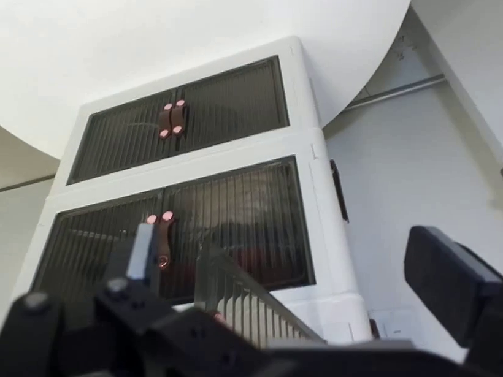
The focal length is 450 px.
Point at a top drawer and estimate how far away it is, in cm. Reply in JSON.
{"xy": [234, 101], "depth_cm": 73.8}
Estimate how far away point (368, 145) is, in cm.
92.3
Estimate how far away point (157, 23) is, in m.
0.800
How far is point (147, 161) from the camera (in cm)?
71.9
